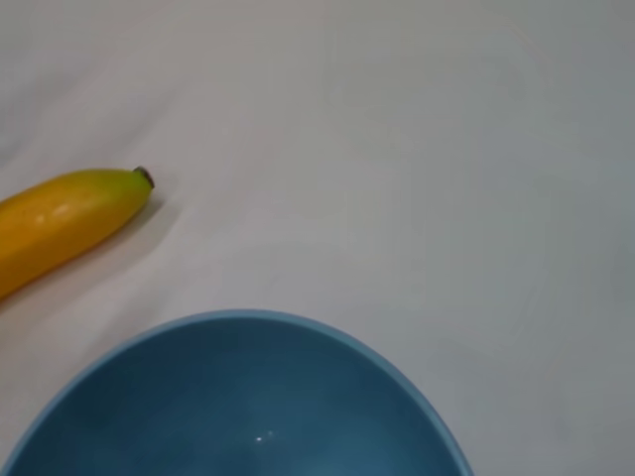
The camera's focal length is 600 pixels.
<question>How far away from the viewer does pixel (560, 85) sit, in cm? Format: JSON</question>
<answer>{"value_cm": 32.2}</answer>
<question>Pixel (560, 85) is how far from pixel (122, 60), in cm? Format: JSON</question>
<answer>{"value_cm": 26.9}</answer>
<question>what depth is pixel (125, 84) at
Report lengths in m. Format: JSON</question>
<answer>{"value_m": 0.384}</answer>
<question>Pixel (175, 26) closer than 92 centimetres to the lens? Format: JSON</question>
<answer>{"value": true}</answer>
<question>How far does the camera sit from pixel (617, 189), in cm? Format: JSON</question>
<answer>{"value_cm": 28.7}</answer>
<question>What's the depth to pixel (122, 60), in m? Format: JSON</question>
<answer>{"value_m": 0.394}</answer>
